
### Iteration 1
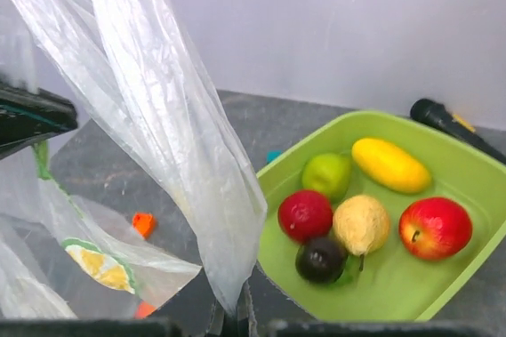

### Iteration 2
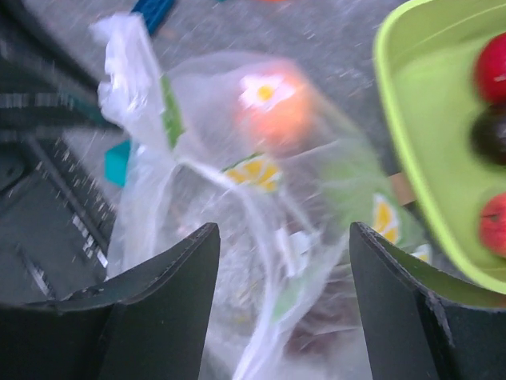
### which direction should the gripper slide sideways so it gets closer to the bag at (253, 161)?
Left

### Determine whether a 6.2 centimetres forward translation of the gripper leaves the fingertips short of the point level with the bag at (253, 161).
Yep

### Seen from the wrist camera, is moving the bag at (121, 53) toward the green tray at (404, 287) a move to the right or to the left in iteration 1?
Right

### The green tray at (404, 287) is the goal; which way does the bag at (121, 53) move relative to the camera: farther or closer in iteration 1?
Farther

